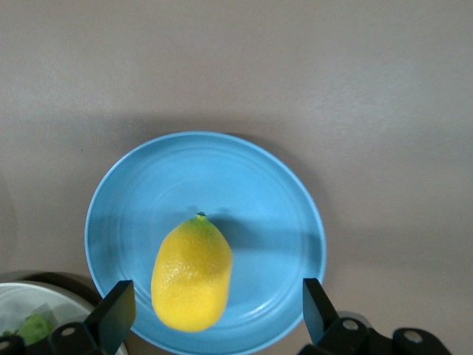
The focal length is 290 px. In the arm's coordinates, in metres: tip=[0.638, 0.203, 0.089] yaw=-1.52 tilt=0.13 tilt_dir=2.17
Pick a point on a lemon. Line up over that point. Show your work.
Lemon: at (193, 265)
Where the gripper would land: (235, 229)
Gap right in the image: about -0.024 m
Gap up in the image: about -0.008 m
Image right, in the arm's axes = (cos(yaw), sin(yaw)) = (cos(-1.52), sin(-1.52)) = (0.051, -0.999)
Image up, in the arm's axes = (-sin(yaw), cos(yaw)) = (0.999, 0.051)
Move = gap right * image right + gap up * image up = -0.024 * (0.051, -0.999) + (-0.008) * (0.999, 0.051) = (-0.009, 0.024) m
New position = tip + move = (0.638, 0.203) + (-0.009, 0.024) = (0.629, 0.227) m
Length of the move = sqrt((-0.009)^2 + 0.024^2) = 0.026 m
Already lined up (within 0.02 m)? 0.026 >= 0.02, so no
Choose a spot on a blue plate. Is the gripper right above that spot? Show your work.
Blue plate: at (178, 175)
Where the gripper would land: (235, 229)
Gap right in the image: about -0.048 m
Gap up in the image: about 0.047 m
Image right, in the arm's axes = (cos(yaw), sin(yaw)) = (cos(-1.52), sin(-1.52)) = (0.051, -0.999)
Image up, in the arm's axes = (-sin(yaw), cos(yaw)) = (0.999, 0.051)
Move = gap right * image right + gap up * image up = -0.048 * (0.051, -0.999) + 0.047 * (0.999, 0.051) = (0.045, 0.050) m
New position = tip + move = (0.638, 0.203) + (0.045, 0.050) = (0.683, 0.253) m
Length of the move = sqrt(0.045^2 + 0.050^2) = 0.067 m
Lined up (within 0.02 m)? 0.067 >= 0.02, so no
